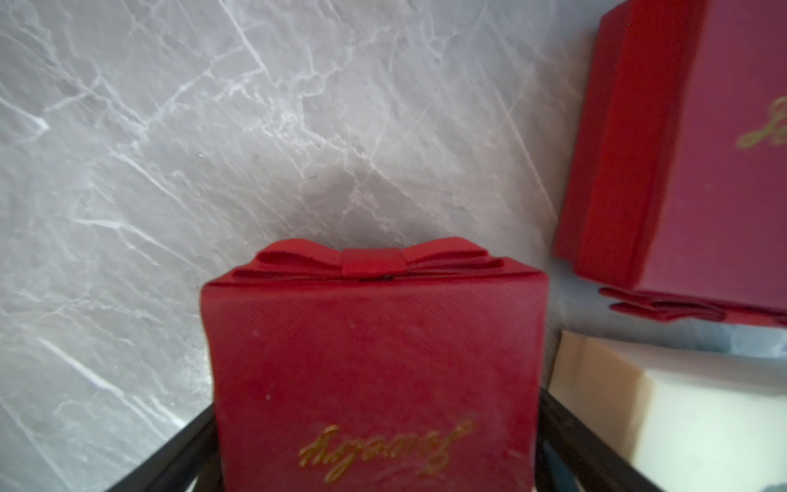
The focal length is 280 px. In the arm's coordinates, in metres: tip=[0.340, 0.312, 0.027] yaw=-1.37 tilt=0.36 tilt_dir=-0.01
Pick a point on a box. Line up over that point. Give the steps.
Box: at (374, 361)
Going straight down, the gripper lands at: (386, 397)
Offset right in the image ≈ -0.005 m
Offset up in the image ≈ 0.026 m
Image right, in the arm's axes = (cos(yaw), sin(yaw)) = (cos(-1.37), sin(-1.37)) = (0.199, -0.980)
Image up, in the arm's axes = (-sin(yaw), cos(yaw)) = (0.980, 0.199)
Move = offset right × image right + offset up × image up = -0.005 × (0.199, -0.980) + 0.026 × (0.980, 0.199) = (0.024, 0.010) m
New position = tip + move = (0.340, 0.312) + (0.024, 0.010) = (0.364, 0.322) m
Distance to move = √(0.024² + 0.010²) = 0.026 m
Lined up before moving (within 0.02 m)? 0.026 ≥ 0.02, so no
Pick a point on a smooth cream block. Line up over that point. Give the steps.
Smooth cream block: at (682, 405)
Going straight down, the gripper lands at: (386, 397)
Offset right in the image ≈ 0.080 m
Offset up in the image ≈ 0.011 m (measured parallel to the ground, though from here the point appears below the landing spot)
Image right, in the arm's axes = (cos(yaw), sin(yaw)) = (cos(-1.37), sin(-1.37)) = (0.199, -0.980)
Image up, in the arm's axes = (-sin(yaw), cos(yaw)) = (0.980, 0.199)
Move = offset right × image right + offset up × image up = 0.080 × (0.199, -0.980) + 0.011 × (0.980, 0.199) = (0.027, -0.076) m
New position = tip + move = (0.340, 0.312) + (0.027, -0.076) = (0.367, 0.236) m
Distance to move = √(0.027² + (-0.076)²) = 0.081 m
Lined up before moving (within 0.02 m)? 0.081 ≥ 0.02, so no
